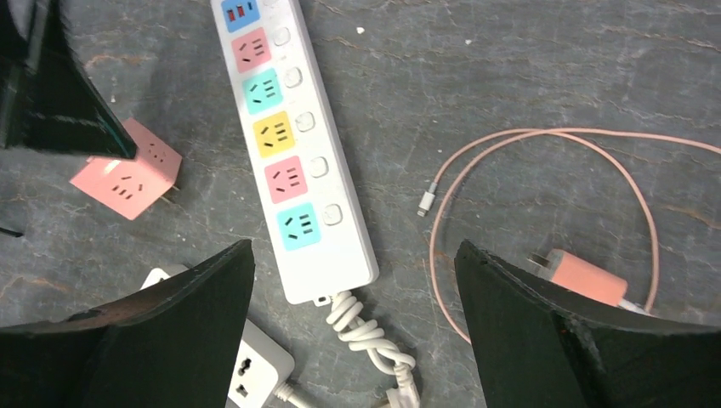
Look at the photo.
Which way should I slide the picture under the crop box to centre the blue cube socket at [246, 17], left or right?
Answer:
right
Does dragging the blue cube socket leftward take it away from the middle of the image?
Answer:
yes
